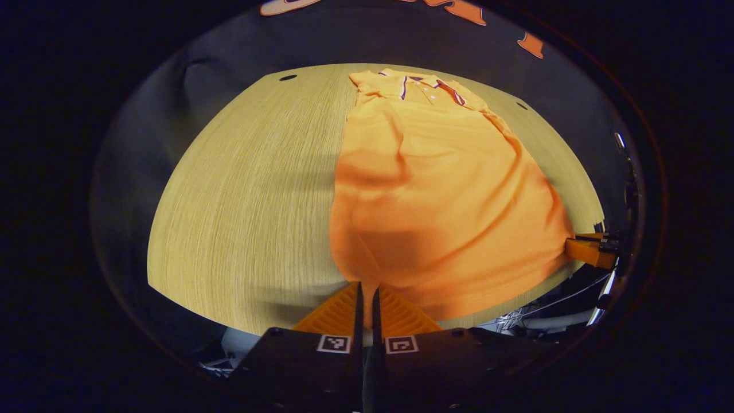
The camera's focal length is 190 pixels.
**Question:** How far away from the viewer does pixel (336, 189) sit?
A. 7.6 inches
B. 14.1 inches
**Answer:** A. 7.6 inches

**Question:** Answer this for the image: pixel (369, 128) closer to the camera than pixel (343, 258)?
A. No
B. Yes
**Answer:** A. No

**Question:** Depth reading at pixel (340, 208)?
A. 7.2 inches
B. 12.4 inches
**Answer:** A. 7.2 inches

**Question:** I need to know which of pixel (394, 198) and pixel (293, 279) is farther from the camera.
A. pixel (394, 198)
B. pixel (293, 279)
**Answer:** A. pixel (394, 198)

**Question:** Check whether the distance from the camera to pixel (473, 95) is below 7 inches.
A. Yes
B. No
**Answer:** B. No

